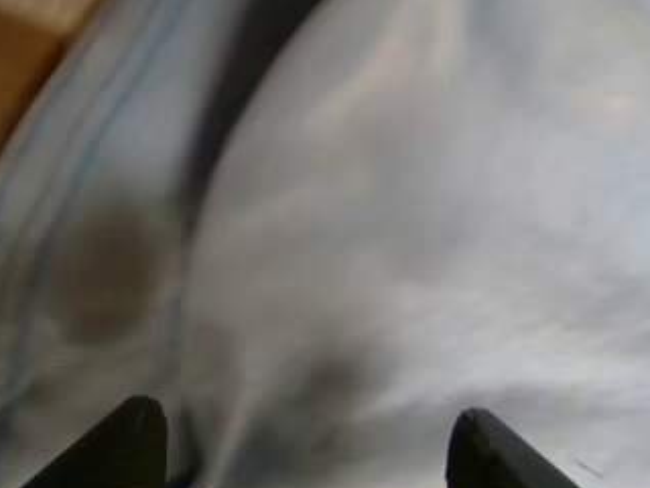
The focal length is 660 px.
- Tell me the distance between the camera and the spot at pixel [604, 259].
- about 13.9 cm
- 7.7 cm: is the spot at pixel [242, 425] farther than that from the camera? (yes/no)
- yes
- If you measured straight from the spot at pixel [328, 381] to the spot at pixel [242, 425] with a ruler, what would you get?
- about 2.0 cm
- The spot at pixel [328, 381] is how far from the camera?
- about 13.7 cm
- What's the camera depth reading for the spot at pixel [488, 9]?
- about 10.8 cm
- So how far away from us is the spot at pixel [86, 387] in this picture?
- about 12.3 cm
